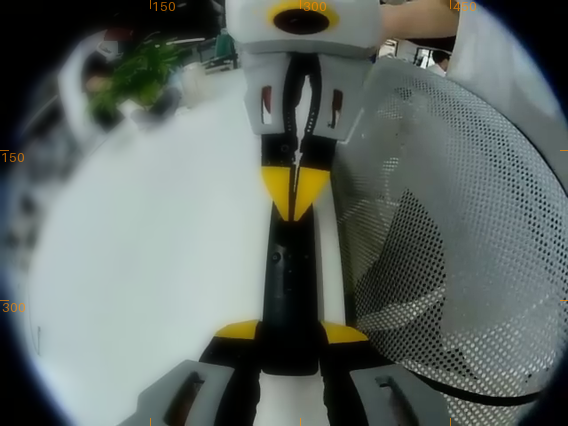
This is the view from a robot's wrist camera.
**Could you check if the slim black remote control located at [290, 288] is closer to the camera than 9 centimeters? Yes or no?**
no

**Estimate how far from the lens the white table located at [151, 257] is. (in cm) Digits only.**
15.9

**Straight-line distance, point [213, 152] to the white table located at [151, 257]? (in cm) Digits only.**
18.2

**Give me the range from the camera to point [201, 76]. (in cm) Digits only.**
38.1

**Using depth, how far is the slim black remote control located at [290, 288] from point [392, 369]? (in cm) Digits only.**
9.2

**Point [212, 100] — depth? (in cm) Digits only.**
43.7

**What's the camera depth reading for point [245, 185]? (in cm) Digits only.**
21.1

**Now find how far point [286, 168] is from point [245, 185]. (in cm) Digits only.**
9.9

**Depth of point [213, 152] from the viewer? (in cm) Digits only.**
25.8

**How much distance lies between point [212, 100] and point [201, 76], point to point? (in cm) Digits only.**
9.7

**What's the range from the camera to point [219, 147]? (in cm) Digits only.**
26.4

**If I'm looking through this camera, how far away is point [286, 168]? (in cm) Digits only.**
12.7

